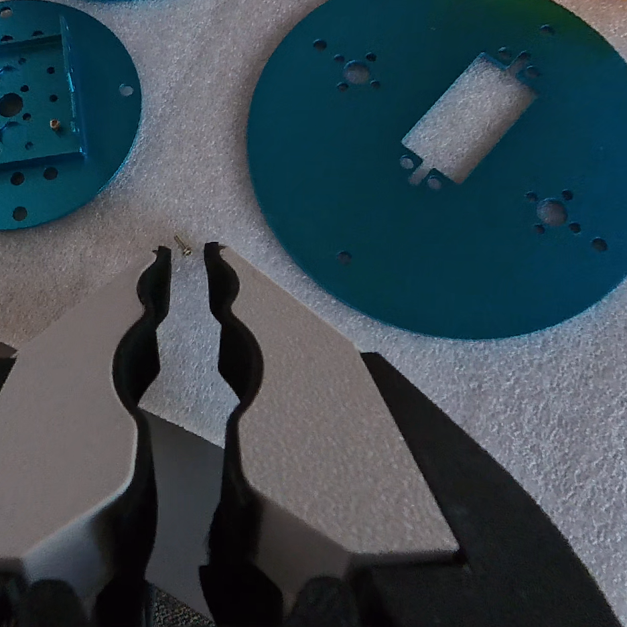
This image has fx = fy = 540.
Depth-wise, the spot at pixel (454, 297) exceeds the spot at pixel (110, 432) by 86 mm.
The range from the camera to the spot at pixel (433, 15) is 181 mm.
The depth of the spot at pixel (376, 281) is 159 mm.
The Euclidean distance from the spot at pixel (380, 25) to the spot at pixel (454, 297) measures 91 mm.
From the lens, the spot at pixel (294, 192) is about 161 mm away.
